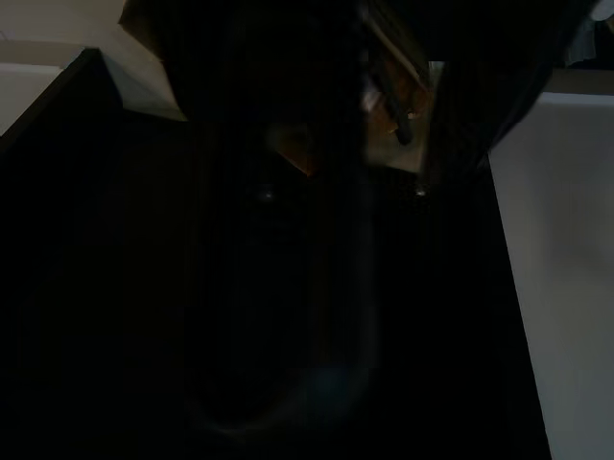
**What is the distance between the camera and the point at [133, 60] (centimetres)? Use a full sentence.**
Seen from the camera, the point at [133, 60] lies at a depth of 83.4 cm.

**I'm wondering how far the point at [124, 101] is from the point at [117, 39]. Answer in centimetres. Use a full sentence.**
The Euclidean distance from the point at [117, 39] to the point at [124, 101] measures 14.6 cm.

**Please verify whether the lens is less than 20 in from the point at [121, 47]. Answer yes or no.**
no

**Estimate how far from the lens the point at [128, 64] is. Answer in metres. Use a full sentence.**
The point at [128, 64] has a depth from the camera of 0.849 m.

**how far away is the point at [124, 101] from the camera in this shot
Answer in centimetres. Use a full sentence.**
The distance from the camera to the point at [124, 101] is 91.3 cm.

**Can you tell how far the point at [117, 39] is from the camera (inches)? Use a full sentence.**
The distance from the camera to the point at [117, 39] is 31.8 in.

